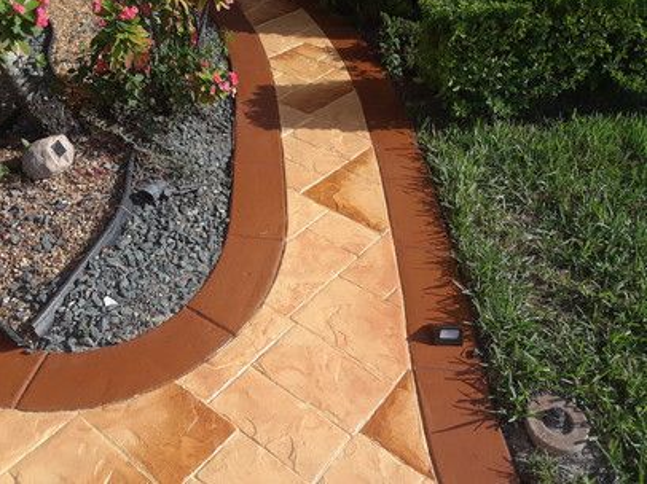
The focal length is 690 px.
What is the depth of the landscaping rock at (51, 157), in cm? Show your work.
Endpoints: (21, 157), (74, 157)
Real size ≈ 29.1 cm
Size in the image = 74 - 21 = 53 px
Depth = focal length × real size / size in the image = 690 × 29.1 / 53 = 378.8 cm
